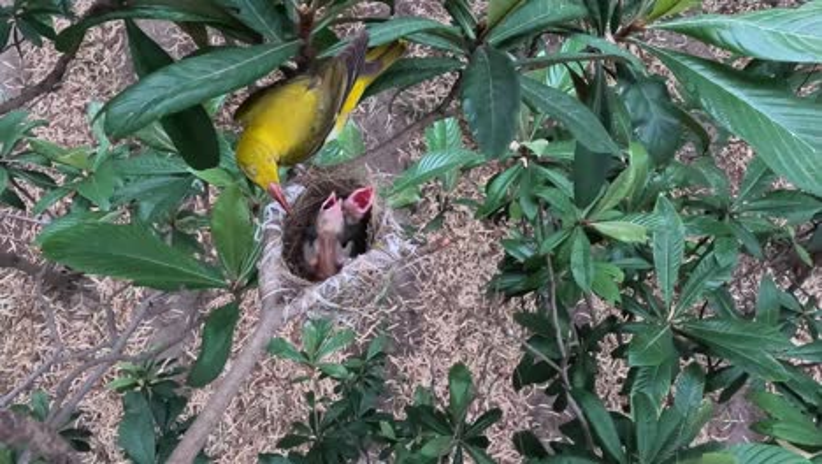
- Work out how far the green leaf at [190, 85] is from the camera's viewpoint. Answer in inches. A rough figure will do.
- 46 inches
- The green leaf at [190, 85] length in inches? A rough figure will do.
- 7 inches
